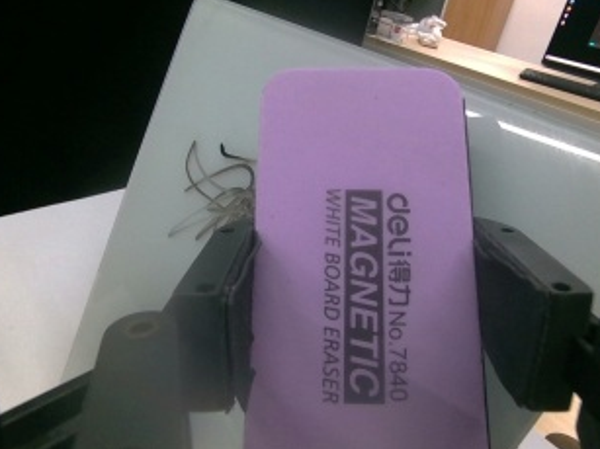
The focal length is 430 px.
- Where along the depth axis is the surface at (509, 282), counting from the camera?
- approximately 7.1 cm
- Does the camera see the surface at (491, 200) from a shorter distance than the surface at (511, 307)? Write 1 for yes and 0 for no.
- 0
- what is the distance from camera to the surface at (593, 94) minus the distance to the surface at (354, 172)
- approximately 112.7 cm
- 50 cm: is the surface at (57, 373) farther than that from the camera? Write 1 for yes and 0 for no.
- 0
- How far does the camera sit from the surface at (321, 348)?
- approximately 8.1 cm
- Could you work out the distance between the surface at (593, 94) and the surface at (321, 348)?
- approximately 148.7 cm
